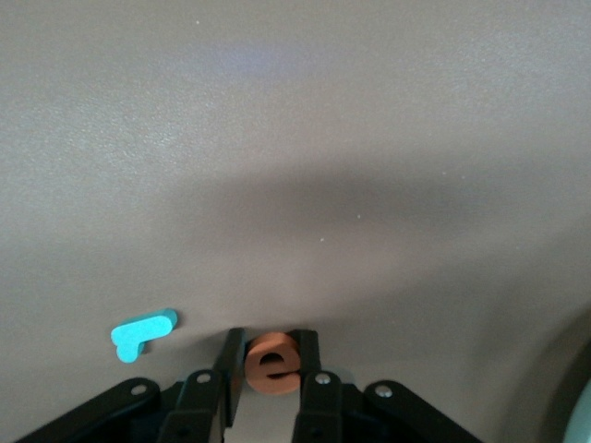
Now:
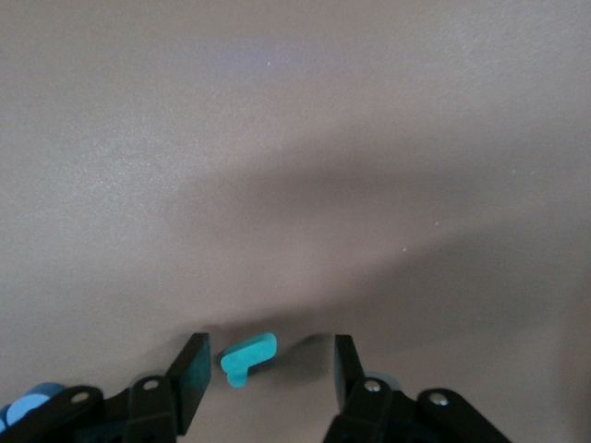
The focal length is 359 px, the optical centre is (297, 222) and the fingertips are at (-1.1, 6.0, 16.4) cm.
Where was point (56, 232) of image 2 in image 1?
out of view
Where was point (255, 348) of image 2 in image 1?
[149, 322]
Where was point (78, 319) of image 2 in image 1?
out of view
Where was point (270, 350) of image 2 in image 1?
[165, 326]
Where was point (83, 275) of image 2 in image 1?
out of view
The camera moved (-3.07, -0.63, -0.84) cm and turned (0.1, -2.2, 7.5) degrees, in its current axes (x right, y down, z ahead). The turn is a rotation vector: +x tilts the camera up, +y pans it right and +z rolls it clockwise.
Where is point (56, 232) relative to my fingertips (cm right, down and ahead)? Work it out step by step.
Match in image 1: out of view, so can't triangulate
Depth by eye ≈ 15.3 cm
Right of the camera = (x - centre x) × depth / focal length = (56 - 297) × 15.3 / 359 = -10.3 cm
Down from the camera = (y - centre y) × depth / focal length = (232 - 222) × 15.3 / 359 = 0.4 cm
From the fingertips = (right, down, depth) - fingertips = (-10.3, 0.4, 15.3) - (-1.1, 6.0, 16.4) = (-9.2, -5.6, -1.1) cm
Between the fingers? no
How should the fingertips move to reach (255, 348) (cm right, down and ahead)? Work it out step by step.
Match in image 1: (149, 322)
Lens distortion: small
With the camera's turn undone = (149, 322) rotated by (-0.1, 2.2, -7.5) degrees = (179, 339)
Disparity in x = 179 - 255 = -76 px
Pixels from centre = 179 - 297 = -118 px
Depth = (focal length × move right - pixels from centre × move ahead) / disparity = (359 × (-3.07) - (-118) × (-0.84)) / (-76) = (-1102.13 - 99.12) / (-76) = -1201.25 / (-76) = 15.8 cm
Right of the camera = (x - centre x) × depth / focal length = (255 - 297) × 15.8 / 359 = -1.8 cm
Down from the camera = (y - centre y) × depth / focal length = (348 - 222) × 15.8 / 359 = 5.5 cm
From the fingertips = (right, down, depth) - fingertips = (-1.8, 5.5, 15.8) - (-1.1, 6.0, 16.4) = (-0.7, -0.5, -0.6) cm
Between the fingers? yes
